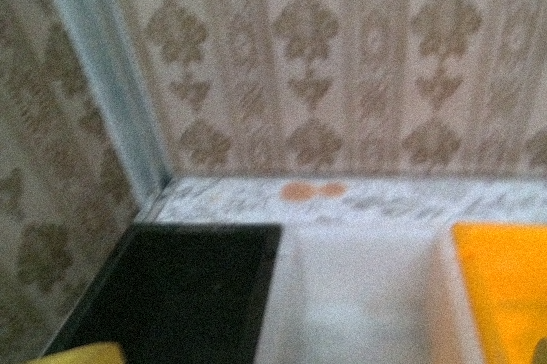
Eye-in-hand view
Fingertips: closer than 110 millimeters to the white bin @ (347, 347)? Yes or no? no
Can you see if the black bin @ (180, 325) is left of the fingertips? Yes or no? yes
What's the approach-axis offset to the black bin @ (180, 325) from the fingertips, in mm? I'd say 190 millimeters.
